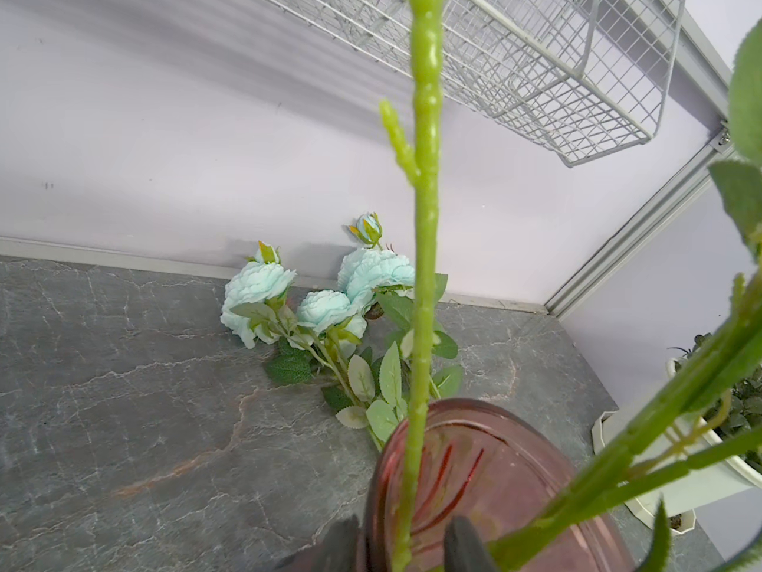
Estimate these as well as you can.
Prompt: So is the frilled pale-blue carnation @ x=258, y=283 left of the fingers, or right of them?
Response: Left for the frilled pale-blue carnation @ x=258, y=283.

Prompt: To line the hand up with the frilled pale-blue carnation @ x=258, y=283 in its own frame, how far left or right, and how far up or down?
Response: It's 11.2 cm left and 4.1 cm down in the gripper's frame.

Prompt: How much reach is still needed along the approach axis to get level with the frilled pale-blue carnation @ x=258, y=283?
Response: 25.3 cm more.

